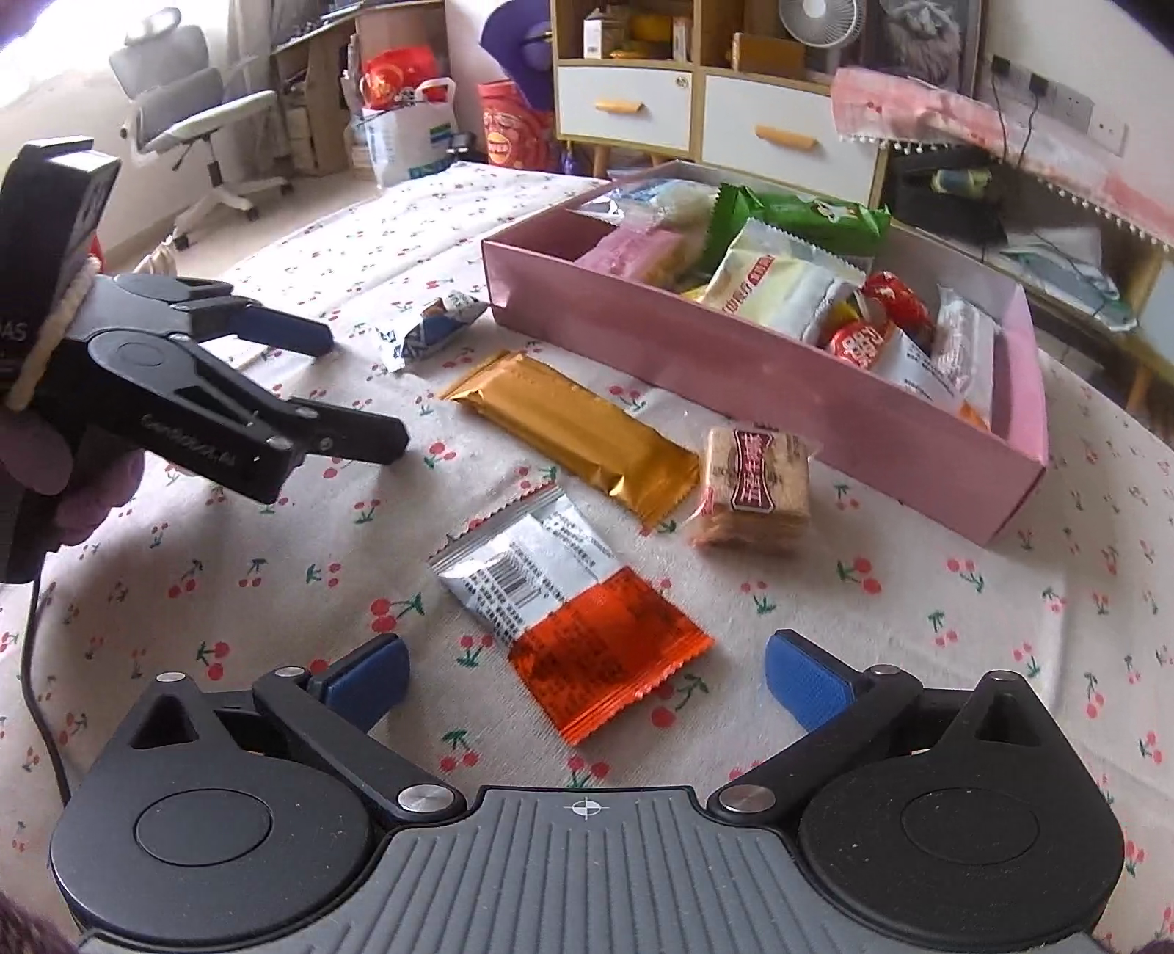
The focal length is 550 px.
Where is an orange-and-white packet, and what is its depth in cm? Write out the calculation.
Location: (588, 637)
Endpoints: (507, 651), (621, 562)
Apparent size = √((621 - 507)² + (651 - 562)²) = 145 px
True size ≈ 4.1 cm
Depth = focal length · true size / apparent size = 550 · 4.1 / 145 = 15.6 cm
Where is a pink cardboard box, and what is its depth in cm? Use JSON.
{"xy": [968, 478], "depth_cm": 15.9}
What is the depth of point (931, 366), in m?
0.182
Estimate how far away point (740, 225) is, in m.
0.256
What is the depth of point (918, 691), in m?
0.074
